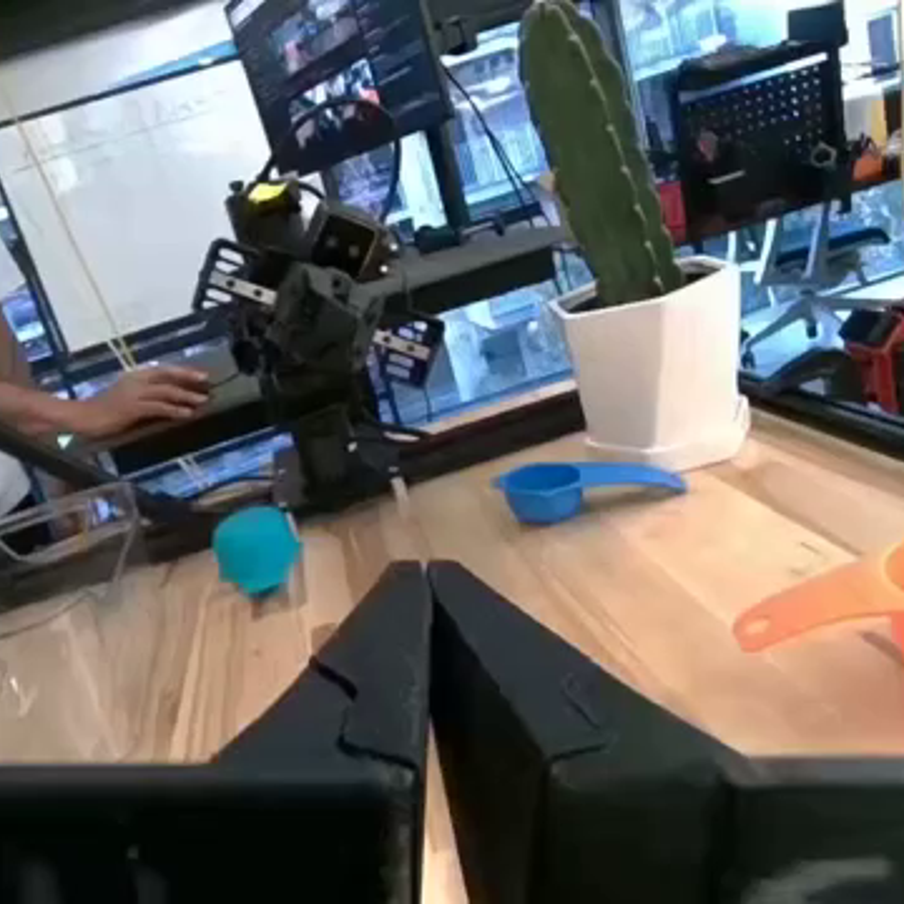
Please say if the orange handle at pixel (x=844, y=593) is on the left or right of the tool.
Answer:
Right, that's it.
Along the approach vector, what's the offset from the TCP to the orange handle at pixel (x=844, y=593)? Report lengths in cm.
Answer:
20.9 cm in the pointing direction.
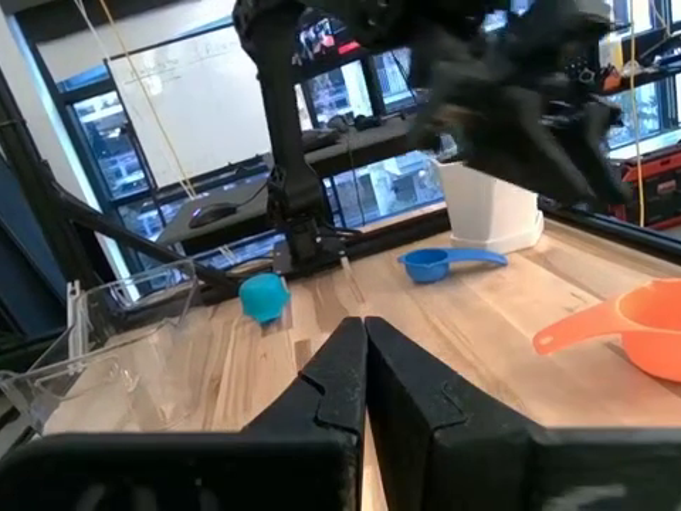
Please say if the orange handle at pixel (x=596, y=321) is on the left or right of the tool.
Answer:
Right, that's it.
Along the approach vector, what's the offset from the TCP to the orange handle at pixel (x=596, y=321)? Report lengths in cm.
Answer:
21.3 cm in the pointing direction.
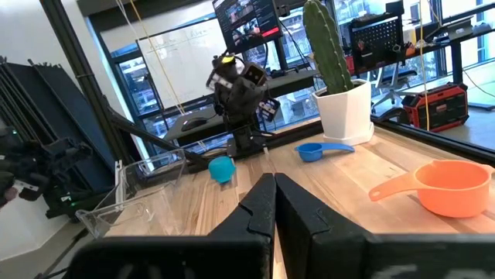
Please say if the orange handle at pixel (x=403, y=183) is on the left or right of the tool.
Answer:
Right, that's it.
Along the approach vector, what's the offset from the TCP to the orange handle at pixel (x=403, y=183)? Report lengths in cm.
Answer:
21.0 cm in the pointing direction.
